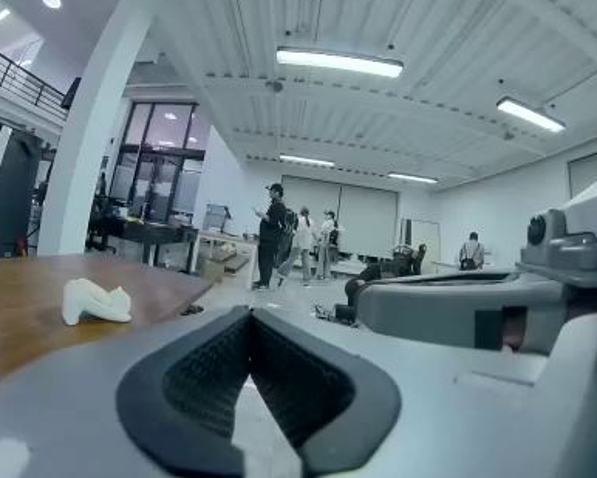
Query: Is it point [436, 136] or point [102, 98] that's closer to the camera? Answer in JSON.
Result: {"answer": "point [102, 98]"}
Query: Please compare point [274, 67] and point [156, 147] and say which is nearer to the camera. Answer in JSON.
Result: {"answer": "point [274, 67]"}
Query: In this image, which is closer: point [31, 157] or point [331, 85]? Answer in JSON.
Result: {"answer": "point [31, 157]"}
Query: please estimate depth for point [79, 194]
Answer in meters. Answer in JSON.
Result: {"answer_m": 0.99}
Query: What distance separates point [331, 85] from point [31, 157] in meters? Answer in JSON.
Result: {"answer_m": 3.16}
